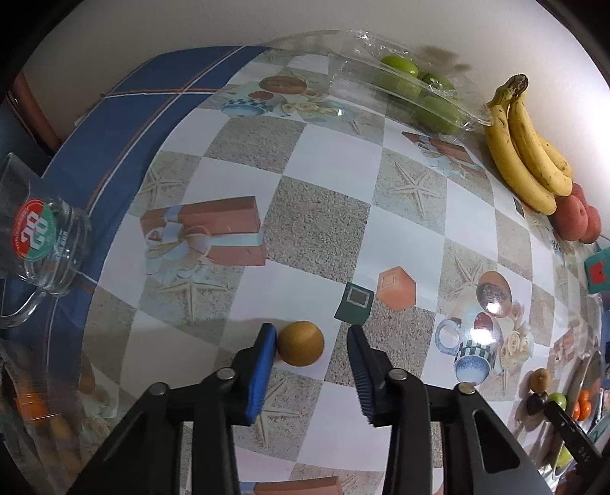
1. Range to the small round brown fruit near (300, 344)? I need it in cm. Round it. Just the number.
12
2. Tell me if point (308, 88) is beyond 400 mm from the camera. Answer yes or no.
no
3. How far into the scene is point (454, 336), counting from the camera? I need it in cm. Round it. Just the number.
15
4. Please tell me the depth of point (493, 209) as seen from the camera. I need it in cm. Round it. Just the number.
18
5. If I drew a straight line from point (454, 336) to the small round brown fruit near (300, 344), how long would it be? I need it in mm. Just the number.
117
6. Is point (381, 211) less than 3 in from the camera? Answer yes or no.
no
